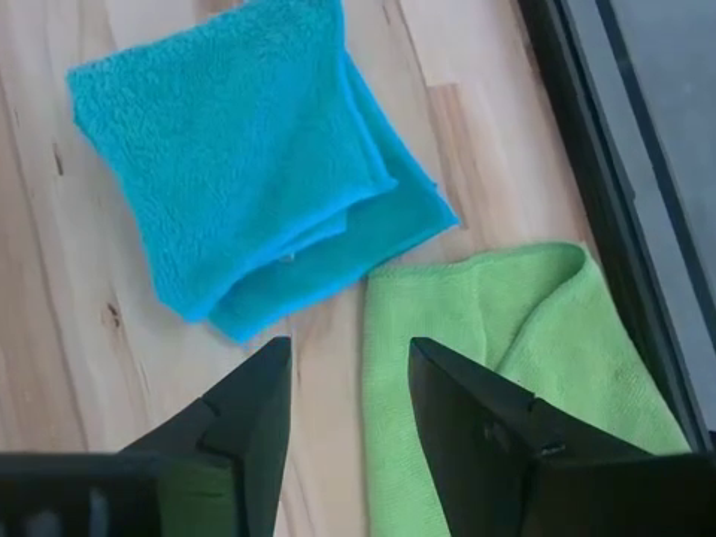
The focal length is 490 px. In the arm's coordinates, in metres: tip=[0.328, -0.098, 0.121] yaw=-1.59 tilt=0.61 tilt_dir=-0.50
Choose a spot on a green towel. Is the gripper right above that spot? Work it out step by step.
Green towel: pixel (513, 306)
Going straight down, the gripper lands at: (241, 354)
Offset right in the image: about 0.160 m
Offset up in the image: about 0.028 m
Image right, in the arm's axes = (cos(yaw), sin(yaw)) = (cos(-1.59), sin(-1.59)) = (-0.019, -1.000)
Image up, in the arm's axes = (-sin(yaw), cos(yaw)) = (1.000, -0.019)
Move = offset right * image right + offset up * image up = 0.160 * (-0.019, -1.000) + 0.028 * (1.000, -0.019) = (0.025, -0.161) m
Goal = tip + move = (0.328, -0.098) + (0.025, -0.161) = (0.353, -0.259) m
Length of the move = sqrt(0.025^2 + (-0.161)^2) = 0.163 m
Lined up (within 0.02 m)? 0.163 >= 0.02, so no
